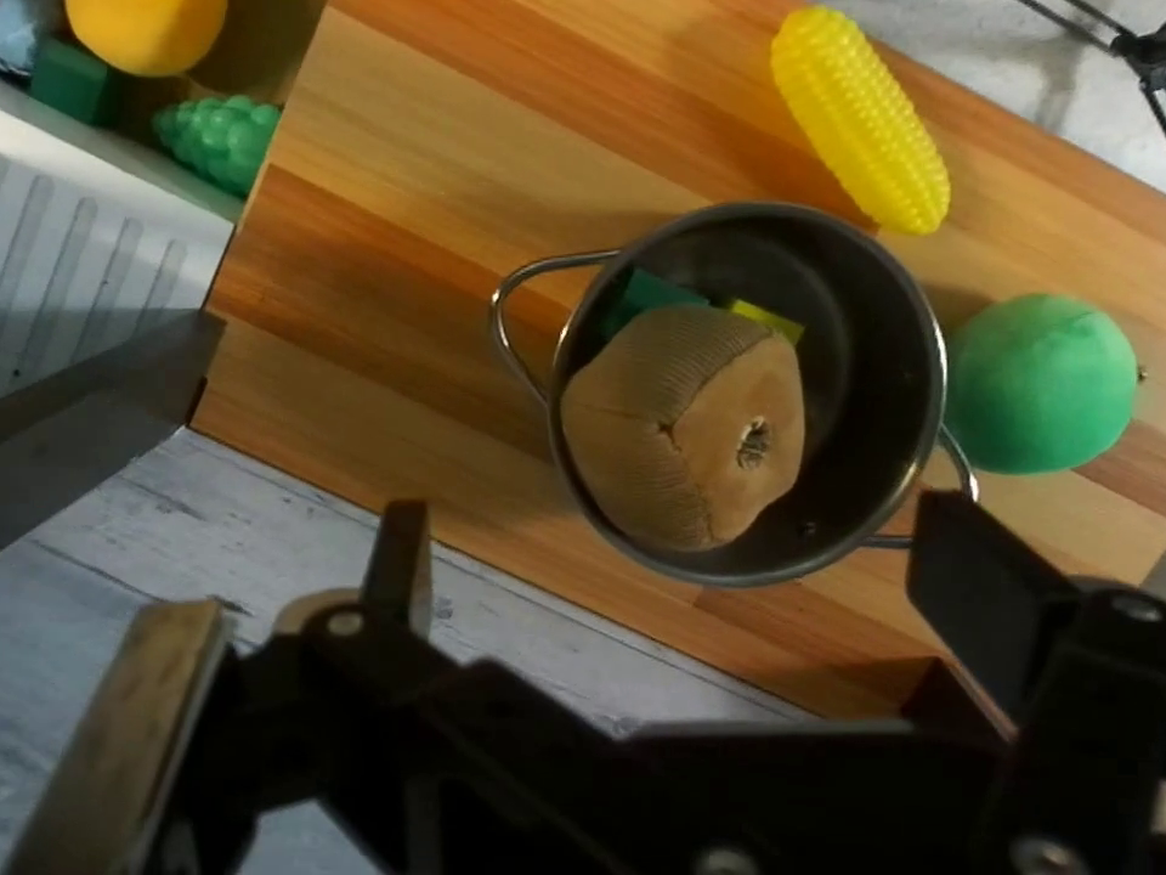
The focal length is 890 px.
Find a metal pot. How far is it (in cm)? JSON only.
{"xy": [780, 257], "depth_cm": 32.1}
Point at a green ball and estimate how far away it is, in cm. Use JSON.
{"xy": [1045, 366], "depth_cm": 30.6}
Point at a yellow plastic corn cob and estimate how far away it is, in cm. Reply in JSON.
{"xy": [855, 113], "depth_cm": 30.8}
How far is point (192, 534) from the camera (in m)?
0.30
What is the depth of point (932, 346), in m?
0.29
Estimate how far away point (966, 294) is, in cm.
35.8
